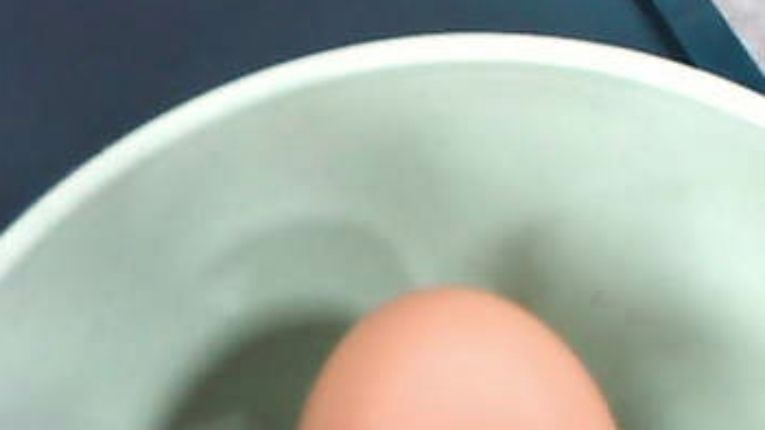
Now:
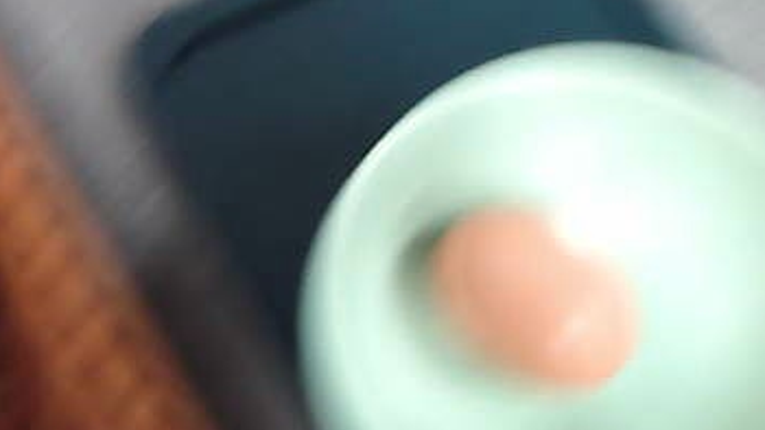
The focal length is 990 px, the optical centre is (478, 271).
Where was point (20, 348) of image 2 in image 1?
out of view
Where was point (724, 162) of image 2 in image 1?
out of view
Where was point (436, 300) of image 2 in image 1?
out of view
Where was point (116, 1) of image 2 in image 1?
out of view
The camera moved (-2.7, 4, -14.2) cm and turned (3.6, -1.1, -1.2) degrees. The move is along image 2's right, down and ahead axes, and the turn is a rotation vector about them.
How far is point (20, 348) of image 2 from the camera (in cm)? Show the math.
Match in image 1: out of view, so can't triangulate
Depth by eye ≈ 26.4 cm
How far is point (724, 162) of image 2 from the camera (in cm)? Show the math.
Match in image 1: out of view, so can't triangulate
Depth by eye ≈ 27.3 cm
